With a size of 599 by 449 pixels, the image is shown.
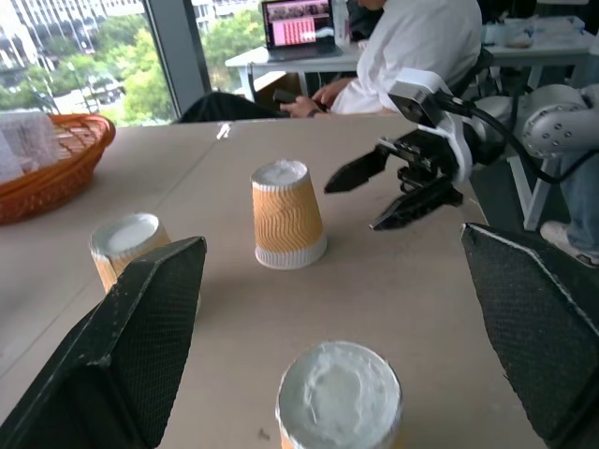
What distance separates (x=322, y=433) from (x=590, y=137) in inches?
13.42

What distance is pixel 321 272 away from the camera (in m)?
0.336

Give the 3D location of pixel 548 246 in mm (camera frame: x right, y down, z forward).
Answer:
(51, 4, 74)

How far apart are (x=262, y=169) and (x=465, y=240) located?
248mm

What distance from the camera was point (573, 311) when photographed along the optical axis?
61mm

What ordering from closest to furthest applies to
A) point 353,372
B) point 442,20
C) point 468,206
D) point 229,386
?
1. point 353,372
2. point 229,386
3. point 468,206
4. point 442,20

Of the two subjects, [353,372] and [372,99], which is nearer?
[353,372]

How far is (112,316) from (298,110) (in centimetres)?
101.9

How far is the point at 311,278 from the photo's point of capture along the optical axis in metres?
0.332

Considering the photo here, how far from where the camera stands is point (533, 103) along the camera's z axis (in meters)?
0.334

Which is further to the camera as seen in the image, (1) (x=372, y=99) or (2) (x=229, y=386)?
(1) (x=372, y=99)

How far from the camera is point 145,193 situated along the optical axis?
1.641ft

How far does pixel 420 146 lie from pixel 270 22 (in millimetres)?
1387

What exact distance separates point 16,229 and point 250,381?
1.297ft

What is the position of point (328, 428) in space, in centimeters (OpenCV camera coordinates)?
(1.2, 8.0, 14.5)

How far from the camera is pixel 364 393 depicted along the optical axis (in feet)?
0.509

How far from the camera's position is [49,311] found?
0.332 meters

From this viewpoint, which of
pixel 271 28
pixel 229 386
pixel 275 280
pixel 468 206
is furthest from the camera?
pixel 271 28

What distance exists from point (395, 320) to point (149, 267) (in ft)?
0.790

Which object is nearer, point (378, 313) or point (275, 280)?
point (378, 313)

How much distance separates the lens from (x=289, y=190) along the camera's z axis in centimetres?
31.0

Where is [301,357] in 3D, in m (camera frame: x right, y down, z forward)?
(0.001, 0.060, 0.169)

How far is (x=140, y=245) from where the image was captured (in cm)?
26.1
